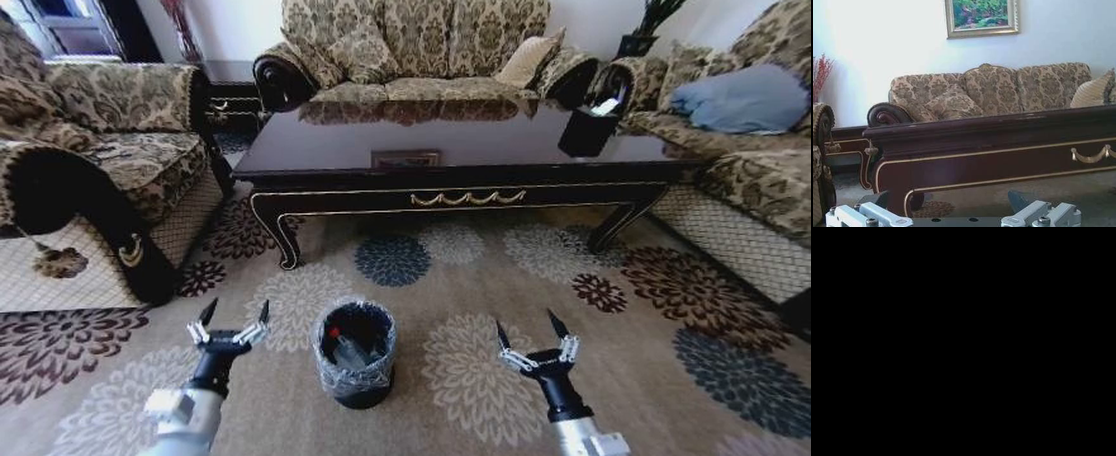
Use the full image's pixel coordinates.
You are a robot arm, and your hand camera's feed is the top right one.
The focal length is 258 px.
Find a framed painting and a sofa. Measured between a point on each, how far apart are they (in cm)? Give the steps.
Framed painting: at (980, 6), depth ~ 279.9 cm
Sofa: at (993, 91), depth ~ 255.9 cm
Offset in the image plane ~ 97.7 cm
Depth offset = 279.9 - 255.9 = 24.0 cm
Distance = sqrt(offset in the image plane**2 + depth offset**2) = sqrt(97.7**2 + 24.0**2) = 100.6 cm
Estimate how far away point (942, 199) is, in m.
1.64
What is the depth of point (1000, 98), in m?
2.55
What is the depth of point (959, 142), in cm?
76.7
